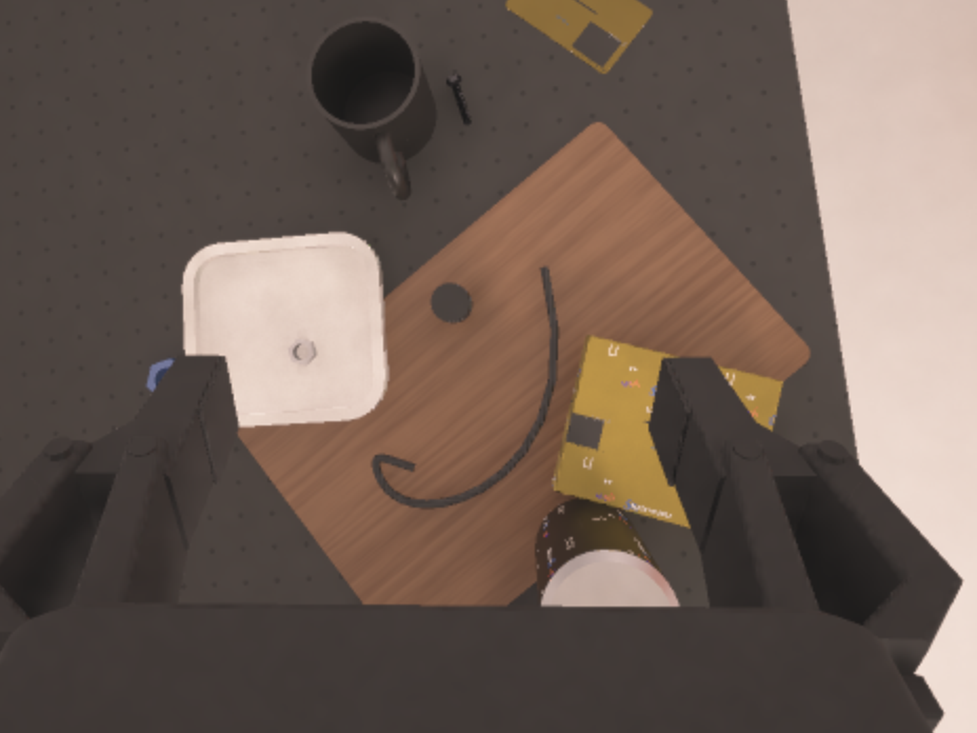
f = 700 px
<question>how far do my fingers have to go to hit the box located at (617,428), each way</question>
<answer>107 mm to the right, 194 mm down and 199 mm forward</answer>
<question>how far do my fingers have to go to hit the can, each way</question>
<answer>74 mm to the right, 181 mm down and 95 mm forward</answer>
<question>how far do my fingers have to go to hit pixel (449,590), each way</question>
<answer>6 mm to the right, 305 mm down and 167 mm forward</answer>
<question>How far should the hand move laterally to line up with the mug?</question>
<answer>51 mm to the left</answer>
